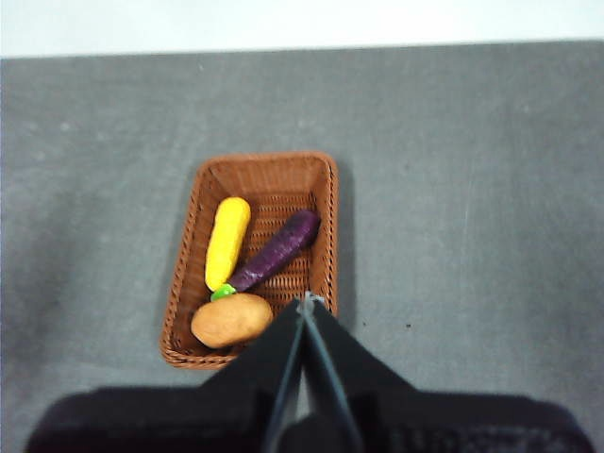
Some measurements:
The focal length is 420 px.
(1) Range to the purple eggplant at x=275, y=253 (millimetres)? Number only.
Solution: 523
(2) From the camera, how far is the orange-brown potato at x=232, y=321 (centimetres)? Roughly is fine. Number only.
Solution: 46
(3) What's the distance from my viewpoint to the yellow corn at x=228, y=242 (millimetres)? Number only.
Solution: 530
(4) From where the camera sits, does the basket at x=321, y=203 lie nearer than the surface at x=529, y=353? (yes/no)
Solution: no
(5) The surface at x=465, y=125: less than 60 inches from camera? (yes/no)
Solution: yes
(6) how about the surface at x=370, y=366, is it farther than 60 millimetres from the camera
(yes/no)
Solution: yes
